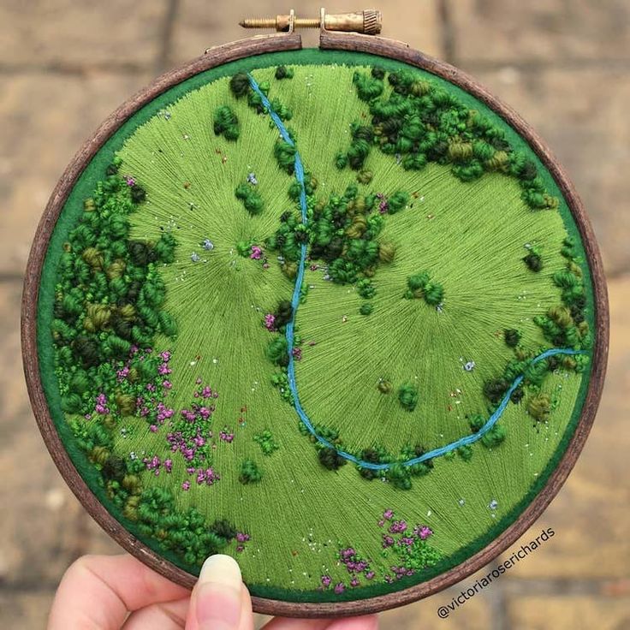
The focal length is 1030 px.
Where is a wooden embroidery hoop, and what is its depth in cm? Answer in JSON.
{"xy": [274, 47], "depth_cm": 27.1}
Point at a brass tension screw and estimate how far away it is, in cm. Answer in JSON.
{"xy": [328, 20], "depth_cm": 27.5}
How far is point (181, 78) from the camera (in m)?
0.269
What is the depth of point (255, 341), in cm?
26.6
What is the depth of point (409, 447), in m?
0.268
